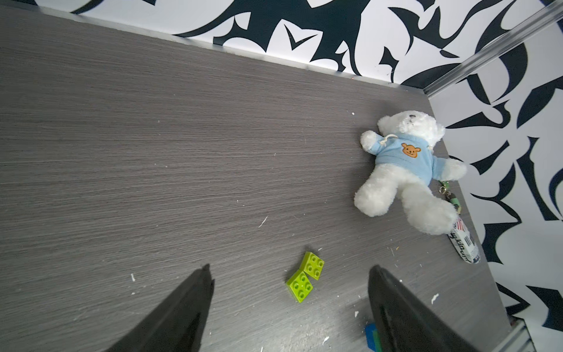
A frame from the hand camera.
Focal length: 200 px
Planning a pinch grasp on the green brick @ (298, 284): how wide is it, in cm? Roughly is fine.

Roughly 4 cm.

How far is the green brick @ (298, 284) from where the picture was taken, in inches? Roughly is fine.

Roughly 13 in.

